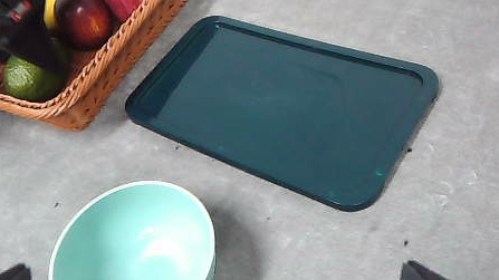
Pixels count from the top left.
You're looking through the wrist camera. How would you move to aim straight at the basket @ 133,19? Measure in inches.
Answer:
3.2 in to the left; 0.7 in up
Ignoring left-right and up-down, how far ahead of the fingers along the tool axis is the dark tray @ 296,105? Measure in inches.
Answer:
approximately 13.7 in
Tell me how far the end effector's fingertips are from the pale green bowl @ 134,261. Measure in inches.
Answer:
approximately 11.5 in
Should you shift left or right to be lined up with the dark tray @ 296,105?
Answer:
right
